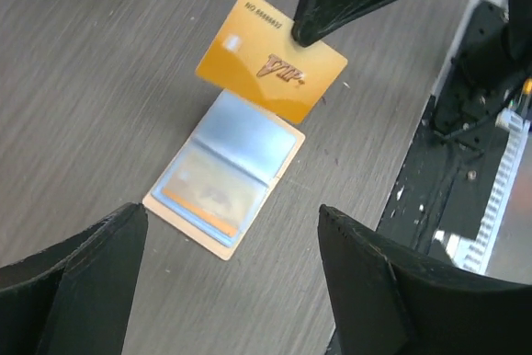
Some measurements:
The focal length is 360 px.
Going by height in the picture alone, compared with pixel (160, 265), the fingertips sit higher.
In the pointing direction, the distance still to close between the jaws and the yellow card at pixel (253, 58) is 0.10 m.
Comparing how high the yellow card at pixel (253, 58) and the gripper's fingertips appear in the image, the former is higher.
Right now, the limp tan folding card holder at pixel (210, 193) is 0.22 m from the gripper tips.
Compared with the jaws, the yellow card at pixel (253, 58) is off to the right.
